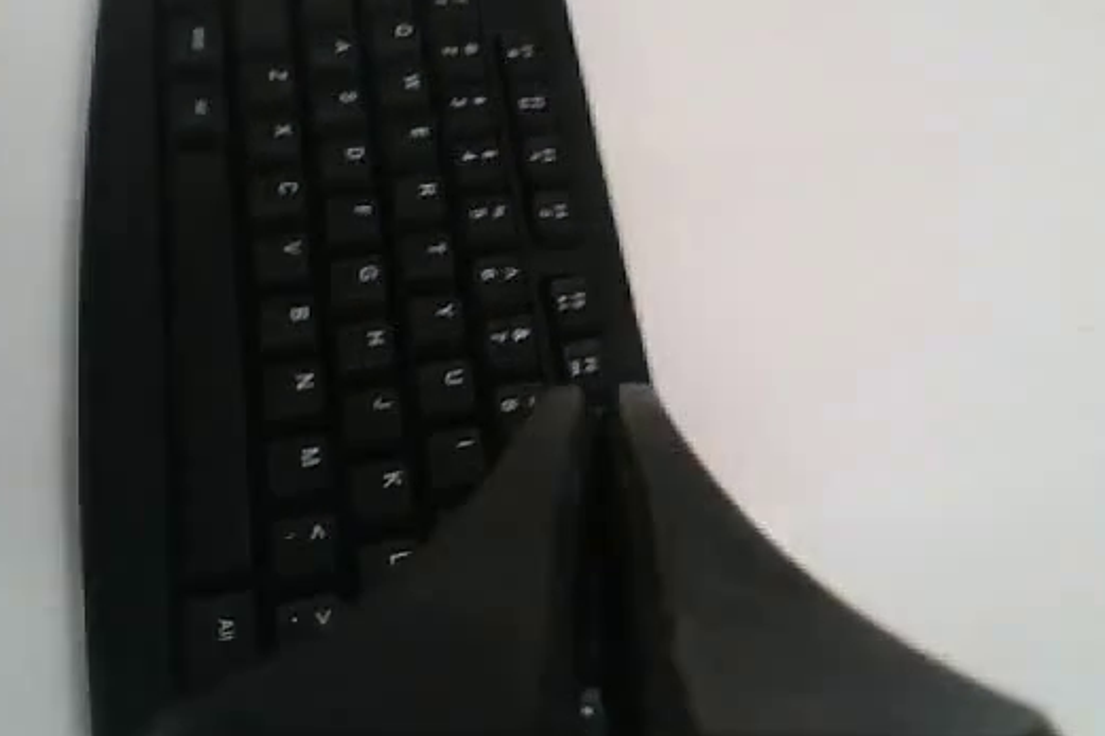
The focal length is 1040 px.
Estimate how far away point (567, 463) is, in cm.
9.5
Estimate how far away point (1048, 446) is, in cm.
33.0
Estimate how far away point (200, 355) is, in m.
0.269
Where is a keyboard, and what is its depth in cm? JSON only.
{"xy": [353, 240], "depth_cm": 28.9}
